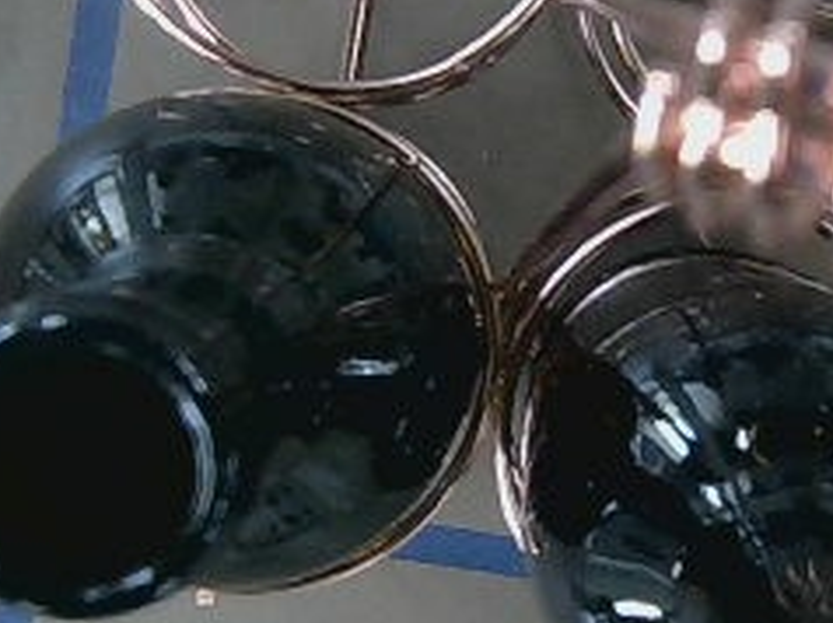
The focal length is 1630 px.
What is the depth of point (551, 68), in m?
0.385
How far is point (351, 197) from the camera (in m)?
0.224
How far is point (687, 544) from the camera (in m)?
0.219
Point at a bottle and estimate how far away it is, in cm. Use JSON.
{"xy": [215, 376], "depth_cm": 14.2}
